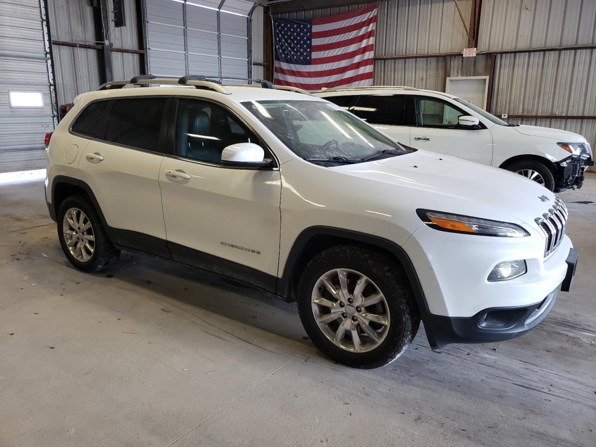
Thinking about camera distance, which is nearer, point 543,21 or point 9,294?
point 9,294

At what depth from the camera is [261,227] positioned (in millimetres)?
2891

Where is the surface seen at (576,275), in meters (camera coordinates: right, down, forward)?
(2.61, 0.49, 4.34)

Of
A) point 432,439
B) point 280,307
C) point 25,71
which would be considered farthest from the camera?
point 25,71

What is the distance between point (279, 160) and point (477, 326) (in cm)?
146

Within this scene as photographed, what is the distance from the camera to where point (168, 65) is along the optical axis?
1374 centimetres

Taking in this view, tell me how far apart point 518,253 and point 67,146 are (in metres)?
3.71

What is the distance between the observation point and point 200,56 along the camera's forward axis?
14508 mm

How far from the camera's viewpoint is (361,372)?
2.73 m

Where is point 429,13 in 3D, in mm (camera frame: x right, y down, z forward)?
(3826, -6115, 13445)

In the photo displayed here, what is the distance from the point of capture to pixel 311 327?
9.25 ft

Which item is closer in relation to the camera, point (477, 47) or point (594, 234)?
point (594, 234)

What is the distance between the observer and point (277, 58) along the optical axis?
16.3 metres

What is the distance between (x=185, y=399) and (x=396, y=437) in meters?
1.11

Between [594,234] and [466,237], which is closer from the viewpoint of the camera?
[466,237]

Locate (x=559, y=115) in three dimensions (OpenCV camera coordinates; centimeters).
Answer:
(689, -285, 1219)

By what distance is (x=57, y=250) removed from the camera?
16.4 feet

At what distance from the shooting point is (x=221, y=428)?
225cm

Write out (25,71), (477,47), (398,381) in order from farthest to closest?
(477,47) > (25,71) > (398,381)

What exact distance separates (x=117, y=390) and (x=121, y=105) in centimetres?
234

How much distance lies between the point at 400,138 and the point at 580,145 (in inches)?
103

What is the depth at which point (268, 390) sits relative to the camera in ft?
8.39

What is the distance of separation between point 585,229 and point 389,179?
4.72m
